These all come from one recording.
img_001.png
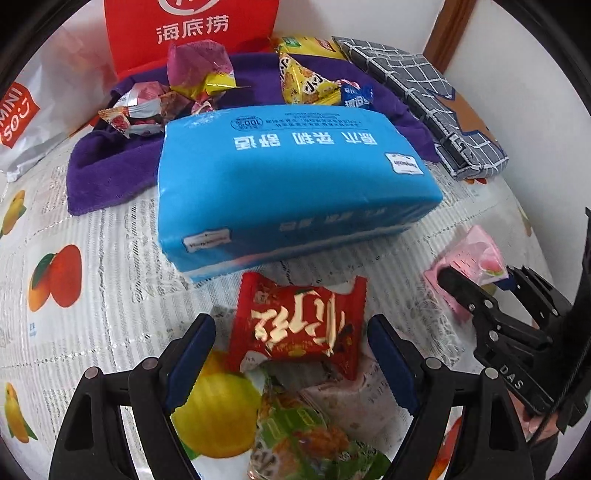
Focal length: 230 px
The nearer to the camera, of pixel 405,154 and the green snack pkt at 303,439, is the green snack pkt at 303,439.
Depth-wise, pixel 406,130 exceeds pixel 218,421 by 80 mm.
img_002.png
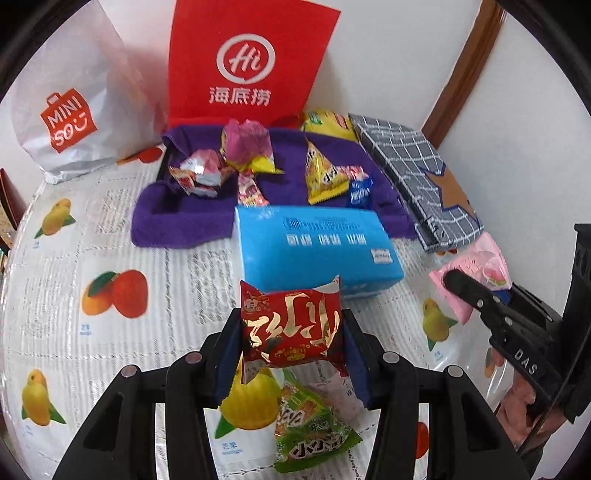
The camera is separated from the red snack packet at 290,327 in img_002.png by 99 mm.
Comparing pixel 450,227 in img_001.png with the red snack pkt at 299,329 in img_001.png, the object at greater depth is pixel 450,227 in img_001.png.
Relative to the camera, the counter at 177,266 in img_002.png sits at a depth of 208 mm.
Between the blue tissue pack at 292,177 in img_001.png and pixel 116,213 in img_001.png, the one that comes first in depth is the blue tissue pack at 292,177 in img_001.png.
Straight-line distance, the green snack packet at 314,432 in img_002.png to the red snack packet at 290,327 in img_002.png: 88 mm.
